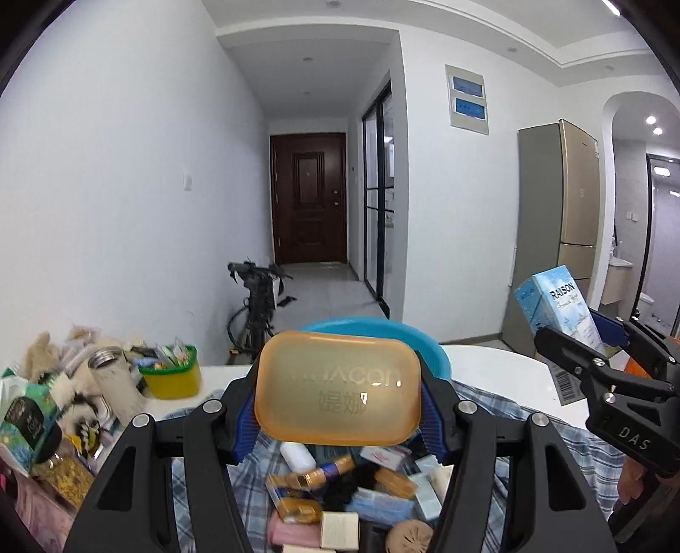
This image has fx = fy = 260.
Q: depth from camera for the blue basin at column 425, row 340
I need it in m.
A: 0.524 m
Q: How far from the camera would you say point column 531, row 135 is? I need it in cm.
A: 124.8 cm
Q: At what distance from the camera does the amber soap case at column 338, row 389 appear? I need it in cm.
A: 8.5 cm
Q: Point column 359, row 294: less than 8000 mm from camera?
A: yes
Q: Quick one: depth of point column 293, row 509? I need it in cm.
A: 22.5 cm
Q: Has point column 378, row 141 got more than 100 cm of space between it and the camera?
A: yes
